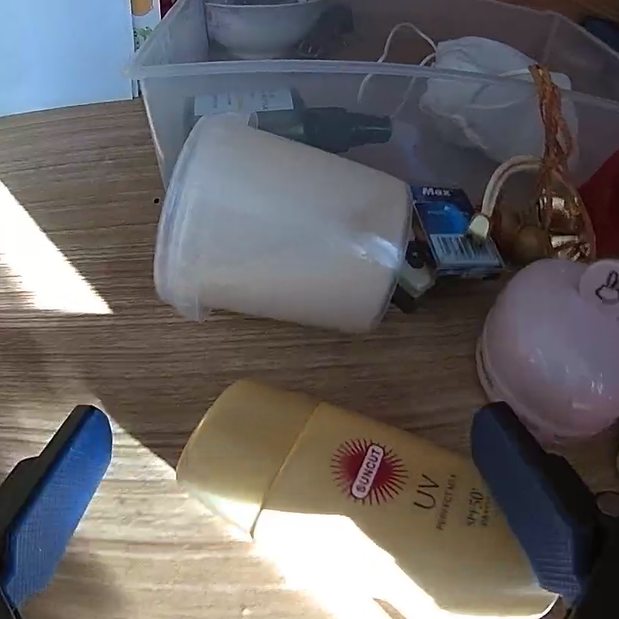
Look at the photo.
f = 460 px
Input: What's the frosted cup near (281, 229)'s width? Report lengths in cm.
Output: 6.5
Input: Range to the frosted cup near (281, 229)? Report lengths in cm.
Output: 12.0
